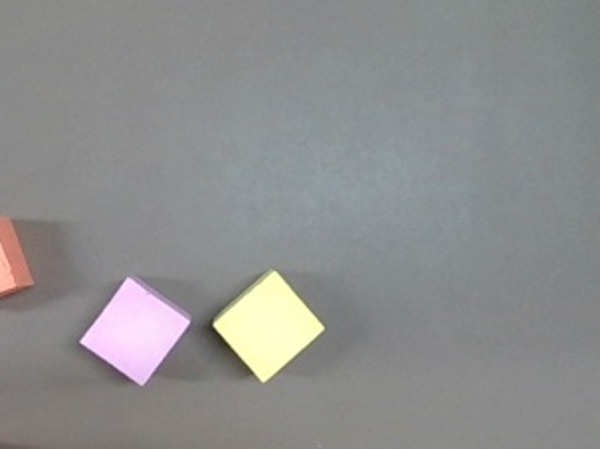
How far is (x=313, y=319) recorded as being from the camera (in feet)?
1.914

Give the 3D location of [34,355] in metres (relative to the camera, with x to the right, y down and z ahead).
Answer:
(-0.224, 0.109, 0.618)

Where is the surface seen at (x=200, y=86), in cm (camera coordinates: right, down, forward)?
(-8.3, -11.3, 64.0)

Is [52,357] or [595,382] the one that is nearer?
[52,357]

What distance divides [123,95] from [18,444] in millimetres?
307

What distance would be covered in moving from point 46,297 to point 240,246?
16.9cm

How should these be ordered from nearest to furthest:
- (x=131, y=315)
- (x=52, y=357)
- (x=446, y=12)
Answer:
(x=131, y=315) < (x=52, y=357) < (x=446, y=12)

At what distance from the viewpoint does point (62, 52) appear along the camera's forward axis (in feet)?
2.061

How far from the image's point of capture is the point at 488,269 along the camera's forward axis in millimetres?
659

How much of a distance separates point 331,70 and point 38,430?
38.8 cm

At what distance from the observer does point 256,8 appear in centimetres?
64.6

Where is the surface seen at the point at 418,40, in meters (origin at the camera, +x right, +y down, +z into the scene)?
(0.094, -0.147, 0.658)

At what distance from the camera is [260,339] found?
22.78 inches

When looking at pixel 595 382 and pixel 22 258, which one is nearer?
pixel 22 258

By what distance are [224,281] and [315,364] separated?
104mm

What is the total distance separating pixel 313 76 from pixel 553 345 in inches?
11.80

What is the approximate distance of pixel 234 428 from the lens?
63.4 cm

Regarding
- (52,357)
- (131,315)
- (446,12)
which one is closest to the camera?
(131,315)

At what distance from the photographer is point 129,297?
0.573 meters

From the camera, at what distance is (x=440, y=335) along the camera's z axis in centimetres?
65.4

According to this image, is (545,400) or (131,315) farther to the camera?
(545,400)

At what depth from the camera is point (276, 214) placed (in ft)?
2.111

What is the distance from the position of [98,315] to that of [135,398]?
3.04 inches
